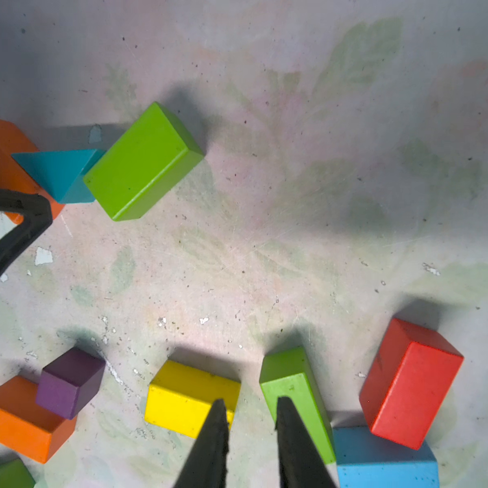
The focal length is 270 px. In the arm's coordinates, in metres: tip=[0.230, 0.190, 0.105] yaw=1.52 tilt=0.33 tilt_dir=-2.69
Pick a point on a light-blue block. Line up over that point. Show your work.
Light-blue block: at (373, 461)
Where the gripper would land: (268, 303)
Offset right in the picture ≈ 0.068 m
Offset up in the picture ≈ -0.082 m
Picture right, in the arm's axes = (cos(yaw), sin(yaw)) = (cos(1.52), sin(1.52)) = (0.051, 0.999)
Picture up, in the arm's axes = (-sin(yaw), cos(yaw)) = (-0.999, 0.051)
Move = offset right * picture right + offset up * picture up = 0.068 * (0.051, 0.999) + (-0.082) * (-0.999, 0.051) = (0.085, 0.064) m
Target = tip + move = (0.230, 0.190) + (0.085, 0.064) = (0.315, 0.254) m
Length of the move = sqrt(0.085^2 + 0.064^2) = 0.106 m
Lined up already (within 0.02 m)? 0.106 >= 0.02, so no
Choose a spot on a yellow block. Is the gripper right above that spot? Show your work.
Yellow block: at (184, 390)
Where the gripper would land: (268, 303)
Offset right in the picture ≈ -0.052 m
Offset up in the picture ≈ -0.051 m
Picture right, in the arm's axes = (cos(yaw), sin(yaw)) = (cos(1.52), sin(1.52)) = (0.051, 0.999)
Picture up, in the arm's axes = (-sin(yaw), cos(yaw)) = (-0.999, 0.051)
Move = offset right * picture right + offset up * picture up = -0.052 * (0.051, 0.999) + (-0.051) * (-0.999, 0.051) = (0.048, -0.055) m
Target = tip + move = (0.230, 0.190) + (0.048, -0.055) = (0.278, 0.135) m
Length of the move = sqrt(0.048^2 + (-0.055)^2) = 0.073 m
Lined up (within 0.02 m)? 0.073 >= 0.02, so no
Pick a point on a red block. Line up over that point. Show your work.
Red block: at (417, 363)
Where the gripper would land: (268, 303)
Offset right in the picture ≈ 0.084 m
Offset up in the picture ≈ -0.017 m
Picture right, in the arm's axes = (cos(yaw), sin(yaw)) = (cos(1.52), sin(1.52)) = (0.051, 0.999)
Picture up, in the arm's axes = (-sin(yaw), cos(yaw)) = (-0.999, 0.051)
Move = offset right * picture right + offset up * picture up = 0.084 * (0.051, 0.999) + (-0.017) * (-0.999, 0.051) = (0.021, 0.083) m
Target = tip + move = (0.230, 0.190) + (0.021, 0.083) = (0.251, 0.273) m
Length of the move = sqrt(0.021^2 + 0.083^2) = 0.086 m
Lined up already (within 0.02 m)? 0.086 >= 0.02, so no
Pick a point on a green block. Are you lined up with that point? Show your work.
Green block: at (157, 153)
Where the gripper would land: (268, 303)
Offset right in the picture ≈ -0.059 m
Offset up in the picture ≈ 0.088 m
Picture right, in the arm's axes = (cos(yaw), sin(yaw)) = (cos(1.52), sin(1.52)) = (0.051, 0.999)
Picture up, in the arm's axes = (-sin(yaw), cos(yaw)) = (-0.999, 0.051)
Move = offset right * picture right + offset up * picture up = -0.059 * (0.051, 0.999) + 0.088 * (-0.999, 0.051) = (-0.091, -0.054) m
Target = tip + move = (0.230, 0.190) + (-0.091, -0.054) = (0.139, 0.136) m
Length of the move = sqrt((-0.091)^2 + (-0.054)^2) = 0.106 m
Lined up (within 0.02 m)? 0.106 >= 0.02, so no
